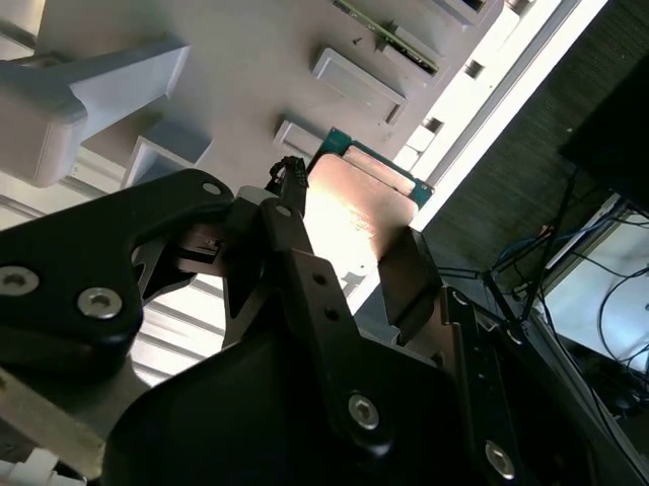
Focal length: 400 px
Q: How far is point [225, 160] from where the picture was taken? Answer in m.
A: 0.266 metres, roughly.
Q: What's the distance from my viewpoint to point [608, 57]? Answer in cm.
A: About 99.3 centimetres from the camera.
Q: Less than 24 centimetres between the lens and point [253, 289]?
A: Yep.
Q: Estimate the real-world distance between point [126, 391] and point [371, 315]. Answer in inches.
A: It comes to 57.7 inches.
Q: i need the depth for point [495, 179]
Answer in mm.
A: Roughly 1172 millimetres.
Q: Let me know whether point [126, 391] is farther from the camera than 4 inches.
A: Nope.
